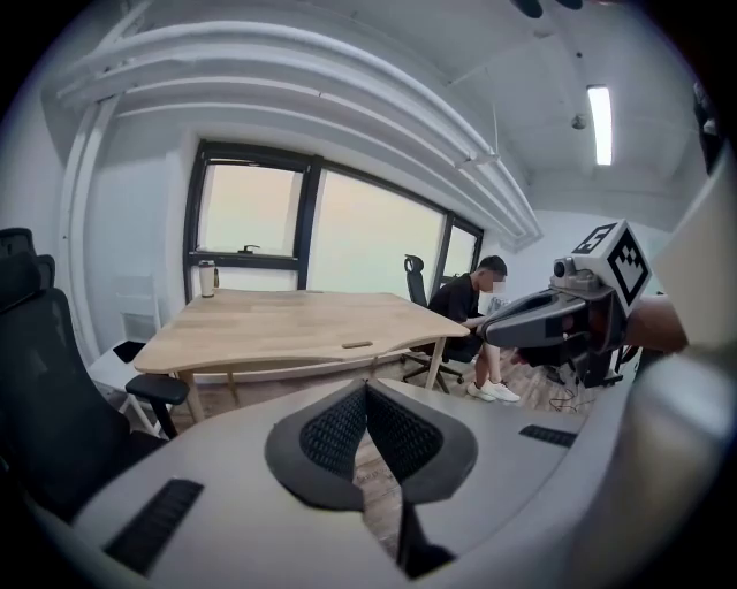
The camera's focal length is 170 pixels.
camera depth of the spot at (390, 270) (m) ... 1.77
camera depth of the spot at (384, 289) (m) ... 1.79
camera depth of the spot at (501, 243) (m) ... 2.24
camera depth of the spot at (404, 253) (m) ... 1.80
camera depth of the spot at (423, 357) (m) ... 1.64
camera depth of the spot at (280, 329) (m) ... 0.57
